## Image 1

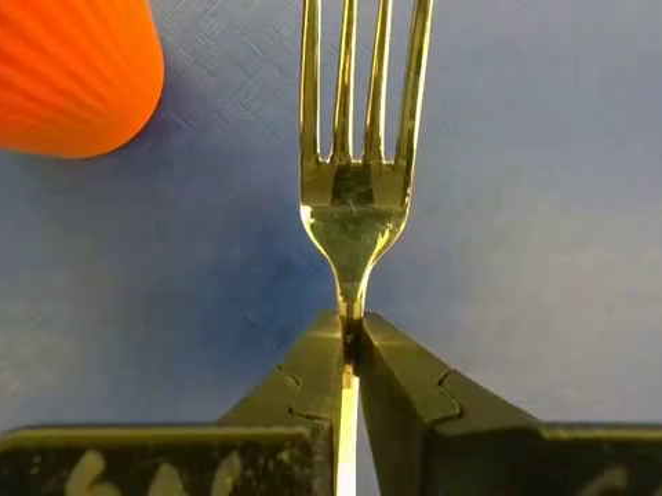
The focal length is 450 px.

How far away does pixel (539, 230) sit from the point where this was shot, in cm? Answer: About 18.5 centimeters
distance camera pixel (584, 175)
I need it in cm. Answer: About 18.8 centimeters
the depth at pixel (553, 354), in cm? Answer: About 18.8 centimeters
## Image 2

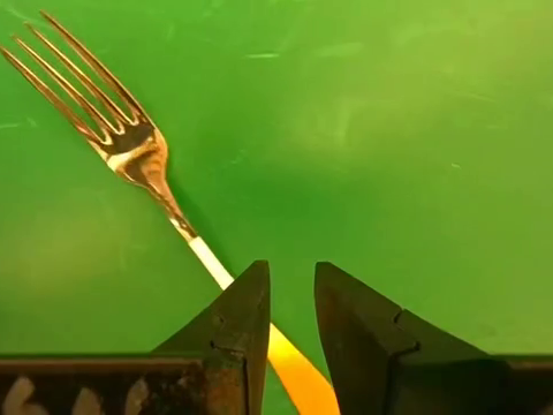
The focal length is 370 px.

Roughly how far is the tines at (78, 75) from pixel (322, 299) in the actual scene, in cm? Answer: About 12.3 centimeters
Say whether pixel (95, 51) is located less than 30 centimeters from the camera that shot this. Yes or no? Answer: Yes
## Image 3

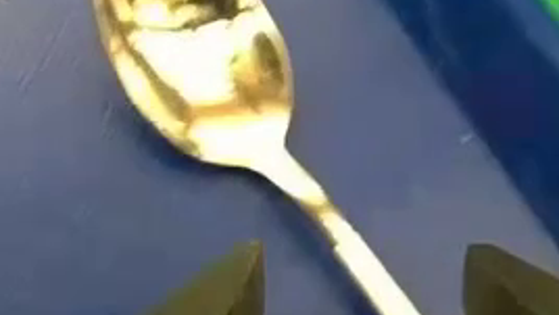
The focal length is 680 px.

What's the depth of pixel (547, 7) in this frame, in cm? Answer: About 15.5 centimeters
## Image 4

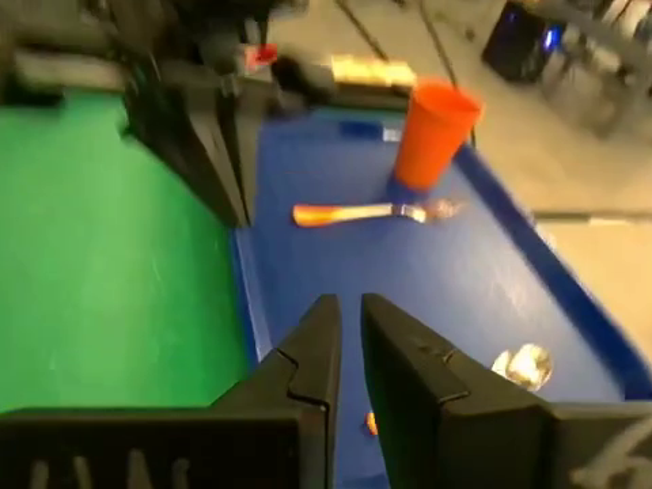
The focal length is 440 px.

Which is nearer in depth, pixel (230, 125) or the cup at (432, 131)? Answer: Pixel (230, 125)
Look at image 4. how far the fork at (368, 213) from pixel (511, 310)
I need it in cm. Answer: About 17.3 centimeters
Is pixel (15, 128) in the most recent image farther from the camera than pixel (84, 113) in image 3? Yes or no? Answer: Yes
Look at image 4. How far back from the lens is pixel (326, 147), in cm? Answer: About 55.8 centimeters
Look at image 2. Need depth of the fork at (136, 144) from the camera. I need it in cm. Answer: About 14.5 centimeters
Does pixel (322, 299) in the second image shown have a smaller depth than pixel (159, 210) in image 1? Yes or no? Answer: Yes
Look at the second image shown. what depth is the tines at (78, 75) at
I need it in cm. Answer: About 13.9 centimeters
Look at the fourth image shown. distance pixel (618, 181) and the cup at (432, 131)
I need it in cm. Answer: About 264.8 centimeters
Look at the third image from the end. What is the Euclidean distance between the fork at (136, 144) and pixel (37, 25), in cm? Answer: About 5.6 centimeters
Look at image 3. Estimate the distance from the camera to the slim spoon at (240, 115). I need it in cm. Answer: About 15.0 centimeters
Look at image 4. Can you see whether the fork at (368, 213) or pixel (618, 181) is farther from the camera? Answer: Pixel (618, 181)
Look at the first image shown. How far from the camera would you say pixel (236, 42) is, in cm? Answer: About 16.3 centimeters
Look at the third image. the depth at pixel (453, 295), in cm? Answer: About 14.7 centimeters
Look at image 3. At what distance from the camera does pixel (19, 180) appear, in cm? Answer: About 14.3 centimeters
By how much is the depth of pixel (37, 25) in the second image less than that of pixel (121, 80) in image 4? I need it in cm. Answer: 4.7 centimeters
